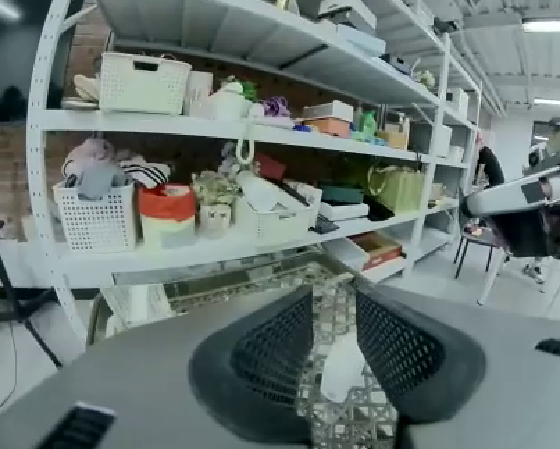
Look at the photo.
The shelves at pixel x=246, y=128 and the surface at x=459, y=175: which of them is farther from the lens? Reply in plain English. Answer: Farther: the surface at x=459, y=175
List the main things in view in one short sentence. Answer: In view are white shelves holding baskets, boxes and plants, a dark gripper, a white object between its fingers, and part of a robot arm on the right.
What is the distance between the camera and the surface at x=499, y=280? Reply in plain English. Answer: About 1.29 metres.
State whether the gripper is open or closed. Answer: open
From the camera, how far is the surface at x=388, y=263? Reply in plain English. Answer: Maybe 1.45 metres.
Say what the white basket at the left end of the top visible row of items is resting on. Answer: a white shelf
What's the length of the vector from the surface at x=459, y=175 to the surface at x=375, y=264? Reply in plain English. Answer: About 1.50 metres apart.
